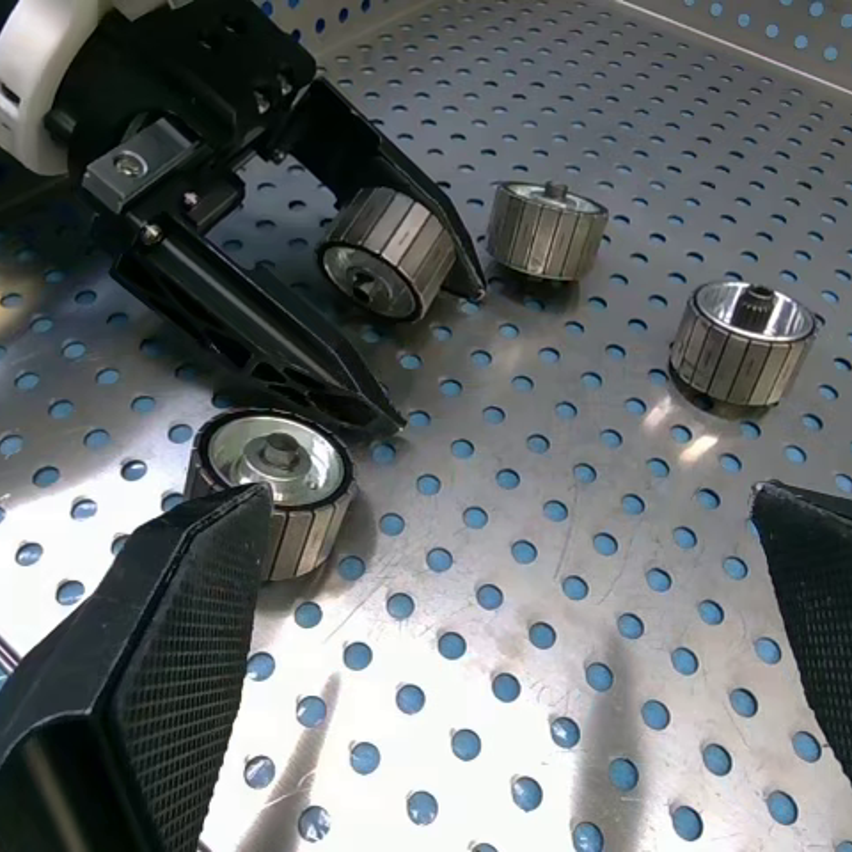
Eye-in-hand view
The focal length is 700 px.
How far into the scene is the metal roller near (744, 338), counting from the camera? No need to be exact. around 0.19 meters
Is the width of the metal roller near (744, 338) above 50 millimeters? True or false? false
